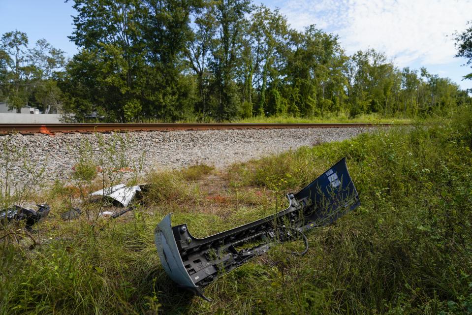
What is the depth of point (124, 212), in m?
4.268
